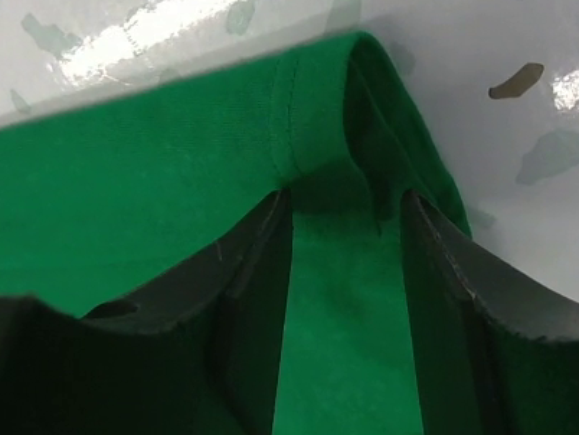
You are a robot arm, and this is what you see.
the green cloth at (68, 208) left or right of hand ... left
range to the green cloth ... 17.7 centimeters
